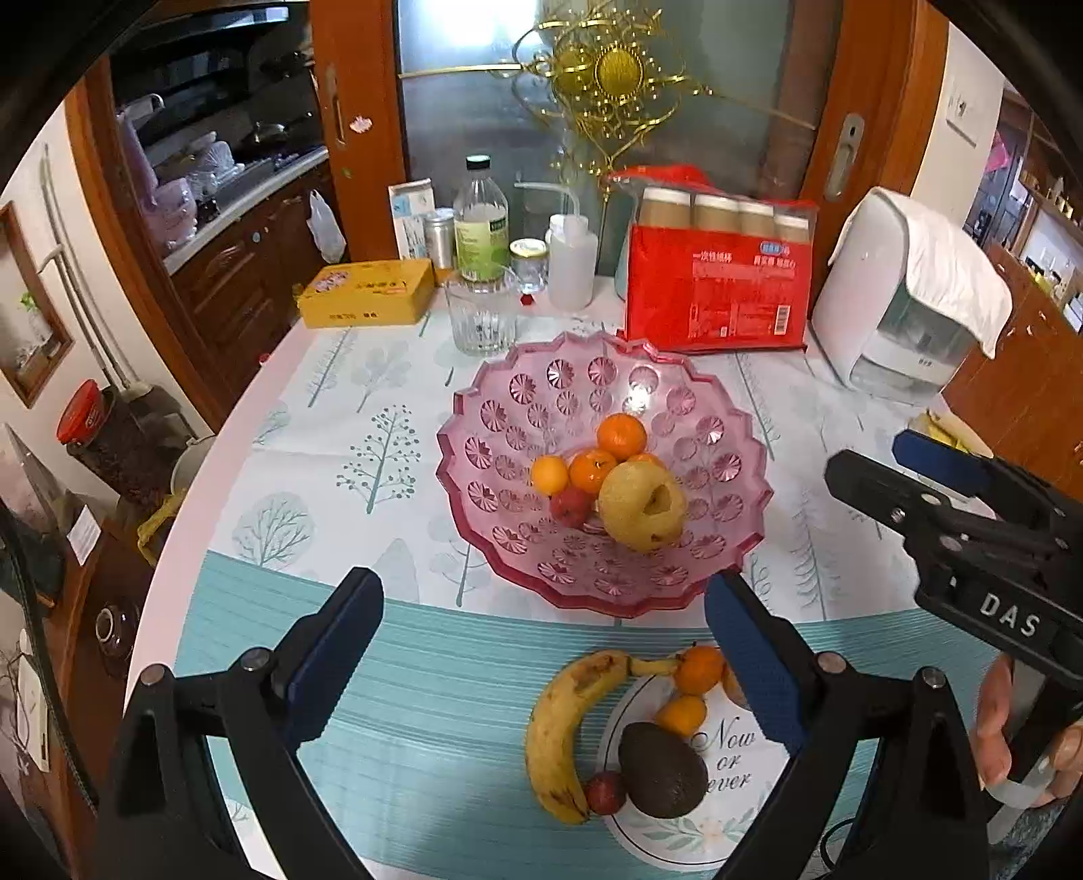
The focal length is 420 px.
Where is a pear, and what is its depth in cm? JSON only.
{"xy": [641, 504], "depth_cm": 29.7}
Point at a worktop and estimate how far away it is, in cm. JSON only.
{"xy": [305, 474], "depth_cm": 37.9}
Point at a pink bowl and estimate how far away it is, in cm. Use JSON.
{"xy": [487, 534], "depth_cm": 28.8}
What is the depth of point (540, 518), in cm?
34.9
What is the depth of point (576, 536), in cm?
34.5
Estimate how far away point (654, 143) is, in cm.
44.5
